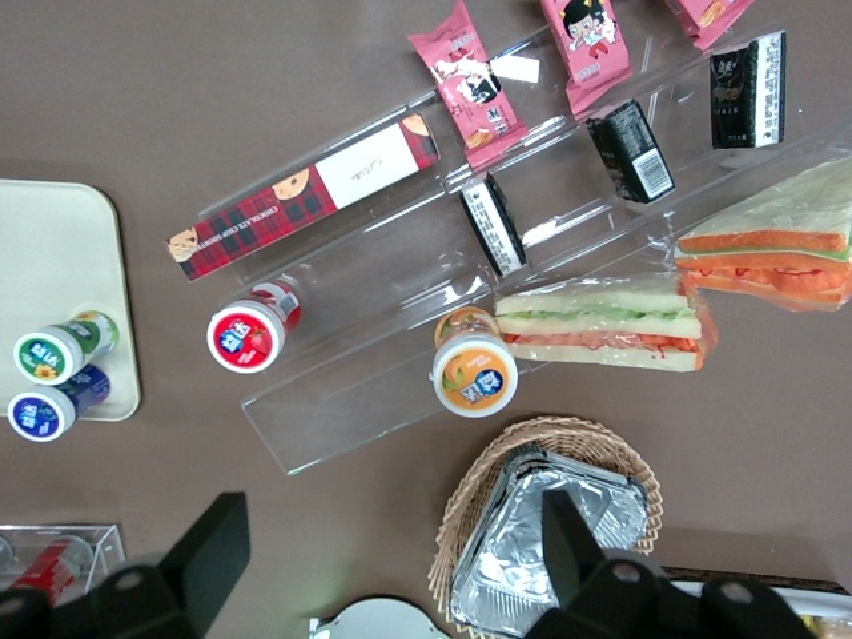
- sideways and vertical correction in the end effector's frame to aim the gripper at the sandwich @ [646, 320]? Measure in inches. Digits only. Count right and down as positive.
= (+5.5, -1.3)
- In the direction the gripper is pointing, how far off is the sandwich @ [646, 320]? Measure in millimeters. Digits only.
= 161
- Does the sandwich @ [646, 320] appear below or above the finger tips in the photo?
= above
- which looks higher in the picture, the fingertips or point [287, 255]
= point [287, 255]
